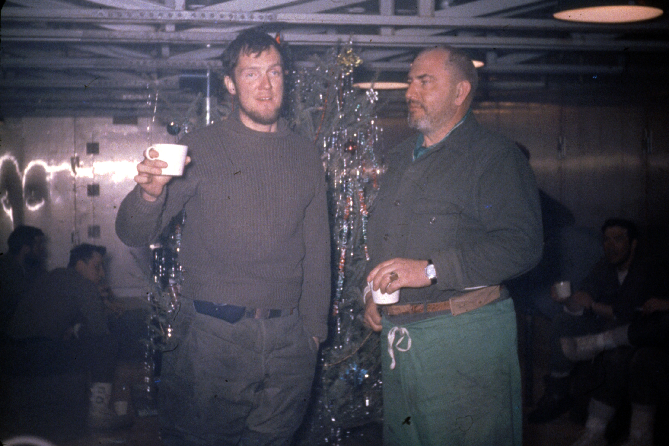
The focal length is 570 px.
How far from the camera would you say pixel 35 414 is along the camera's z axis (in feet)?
15.5

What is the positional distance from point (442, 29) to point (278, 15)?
1.69 meters

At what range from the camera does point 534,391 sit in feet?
18.3

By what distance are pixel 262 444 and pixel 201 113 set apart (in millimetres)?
2821

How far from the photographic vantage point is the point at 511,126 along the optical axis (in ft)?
32.5

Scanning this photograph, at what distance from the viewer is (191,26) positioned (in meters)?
4.64

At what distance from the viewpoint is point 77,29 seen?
4910 mm

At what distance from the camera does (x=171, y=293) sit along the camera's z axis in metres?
4.17

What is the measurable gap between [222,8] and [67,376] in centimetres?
323

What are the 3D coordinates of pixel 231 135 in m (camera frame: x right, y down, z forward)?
(-0.44, -0.38, 2.47)

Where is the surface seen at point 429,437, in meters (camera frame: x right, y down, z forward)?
(0.36, 0.82, 2.20)

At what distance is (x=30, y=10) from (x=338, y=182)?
2.29 m

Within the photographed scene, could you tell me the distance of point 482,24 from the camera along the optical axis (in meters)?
4.07

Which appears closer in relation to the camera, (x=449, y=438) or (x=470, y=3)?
(x=449, y=438)

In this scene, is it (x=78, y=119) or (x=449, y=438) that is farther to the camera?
(x=78, y=119)

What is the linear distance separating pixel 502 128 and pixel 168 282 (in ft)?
24.4

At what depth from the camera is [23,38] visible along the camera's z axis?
435 centimetres

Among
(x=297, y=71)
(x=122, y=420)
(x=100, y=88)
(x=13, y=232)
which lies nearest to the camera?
(x=297, y=71)

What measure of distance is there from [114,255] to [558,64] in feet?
30.3

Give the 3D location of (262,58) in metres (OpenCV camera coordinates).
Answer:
(-0.31, -0.70, 2.44)

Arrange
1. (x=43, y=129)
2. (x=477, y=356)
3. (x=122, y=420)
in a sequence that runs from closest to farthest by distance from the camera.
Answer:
(x=477, y=356) → (x=122, y=420) → (x=43, y=129)

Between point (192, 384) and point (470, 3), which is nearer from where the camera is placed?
point (192, 384)

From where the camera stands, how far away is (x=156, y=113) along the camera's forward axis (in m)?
11.2
